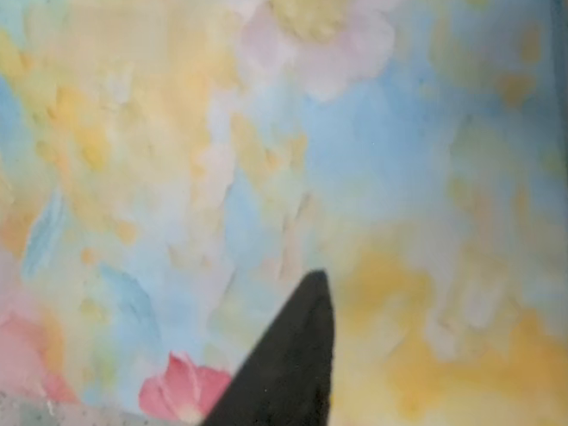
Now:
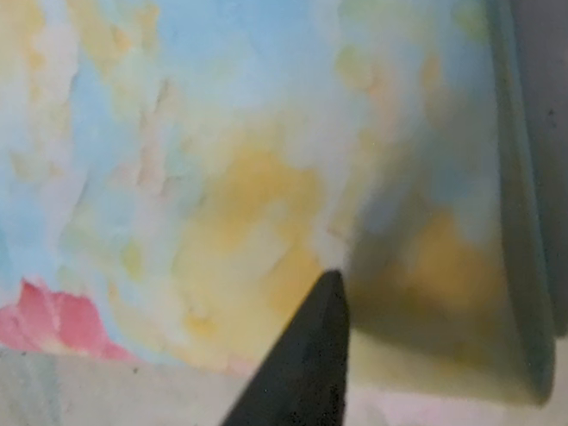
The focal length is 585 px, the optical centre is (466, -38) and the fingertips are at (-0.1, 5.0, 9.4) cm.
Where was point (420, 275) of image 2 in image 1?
[512, 362]
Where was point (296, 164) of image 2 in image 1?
[412, 267]
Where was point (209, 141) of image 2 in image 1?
[340, 245]
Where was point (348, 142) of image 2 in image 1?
[454, 252]
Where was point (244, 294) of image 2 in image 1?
[367, 373]
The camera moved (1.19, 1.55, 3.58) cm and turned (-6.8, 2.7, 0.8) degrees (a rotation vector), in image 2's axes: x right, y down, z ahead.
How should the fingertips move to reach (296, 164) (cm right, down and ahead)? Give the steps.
In image 1: (412, 267)
Lens distortion: small
Corrected for the turn = (412, 267) rotated by (6.8, -2.7, -0.8) degrees = (391, 186)
Shift in x = 391 - 296 = 95 px
Pixels from centre = 391 - 466 = -75 px
Depth = (focal length × move right - pixels from centre × move ahead) / shift = (585 × 1.19 - (-75) × 3.58) / 95 = (696.15 - (-268.5)) / 95 = 964.65 / 95 = 10.2 cm
Right of the camera ≈ -2.9 cm
Down from the camera ≈ 3.3 cm
From the fingertips = (right, down, depth) - fingertips = (-2.9, 3.3, 10.2) - (-0.1, 5.0, 9.4) = (-2.8, -1.7, 0.8) cm
Between the fingers? maybe
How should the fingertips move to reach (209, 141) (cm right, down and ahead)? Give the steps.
In image 1: (340, 245)
Lens distortion: small
Corrected for the turn = (340, 245) rotated by (6.8, -2.7, -0.8) degrees = (321, 168)
Shift in x = 321 - 209 = 112 px
Pixels from centre = 321 - 466 = -145 px
Depth = (focal length × move right - pixels from centre × move ahead) / shift = (585 × 1.19 - (-145) × 3.58) / 112 = (696.15 - (-519.1)) / 112 = 1215.25 / 112 = 10.9 cm
Right of the camera ≈ -4.8 cm
Down from the camera ≈ 3.1 cm
From the fingertips = (right, down, depth) - fingertips = (-4.8, 3.1, 10.9) - (-0.1, 5.0, 9.4) = (-4.7, -1.9, 1.5) cm
Between the fingers? no
